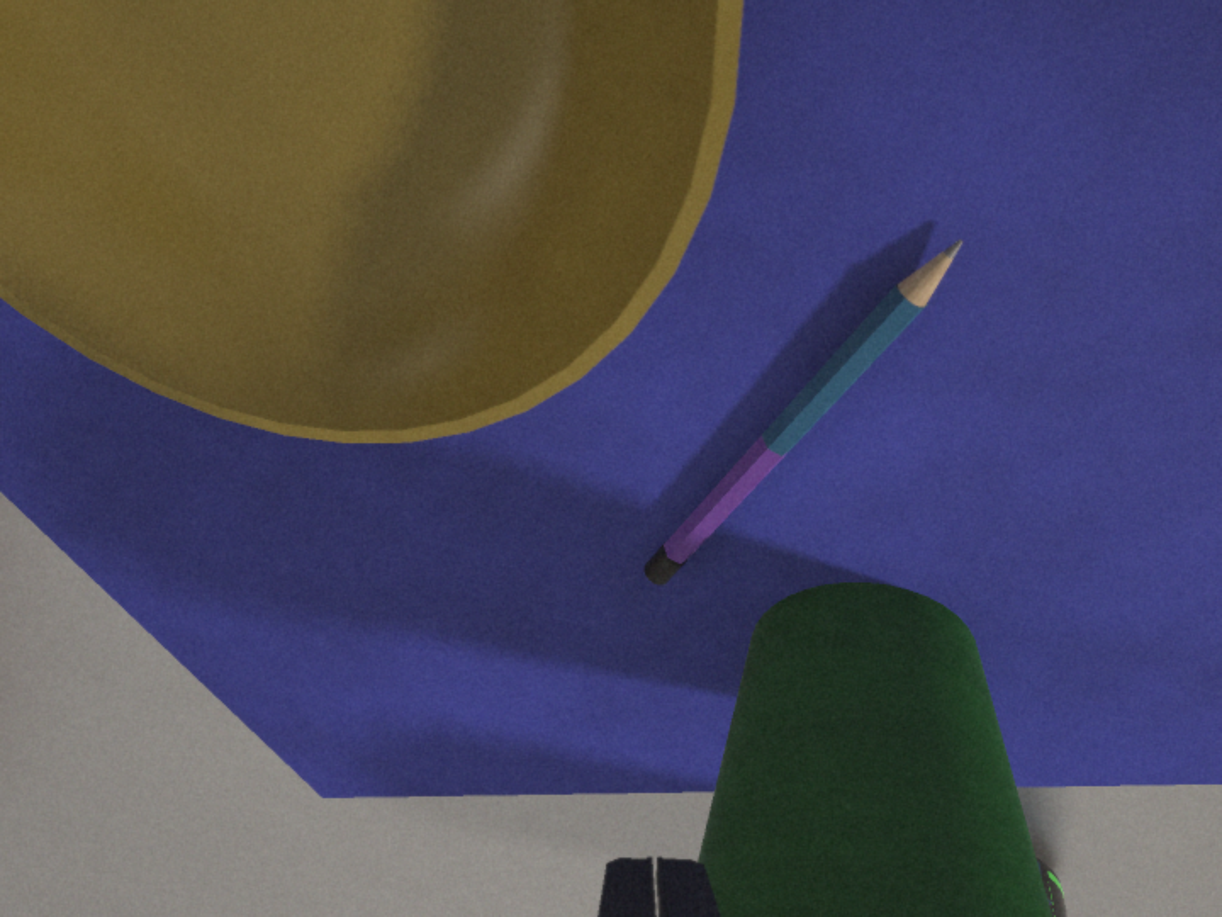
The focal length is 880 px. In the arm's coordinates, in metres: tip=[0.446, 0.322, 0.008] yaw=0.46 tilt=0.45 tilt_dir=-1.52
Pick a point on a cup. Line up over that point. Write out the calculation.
Cup: pixel (868, 770)
Where the gripper would land: (715, 488)
Error right in the image ≈ 0.037 m
Error up in the image ≈ -0.022 m
Image right, in the arm's axes = (cos(yaw), sin(yaw)) = (cos(0.46), sin(0.46)) = (0.896, 0.444)
Image up, in the arm's axes = (-sin(yaw), cos(yaw)) = (-0.444, 0.896)
Move = error right * image right + error up * image up = 0.037 * (0.896, 0.444) + (-0.022) * (-0.444, 0.896) = (0.043, -0.003) m
Target = tip + move = (0.446, 0.322) + (0.043, -0.003) = (0.489, 0.319) m
Length of the move = sqrt(0.043^2 + (-0.003)^2) = 0.043 m
Lined up before moving (within 0.02 m)? 0.043 >= 0.02, so no
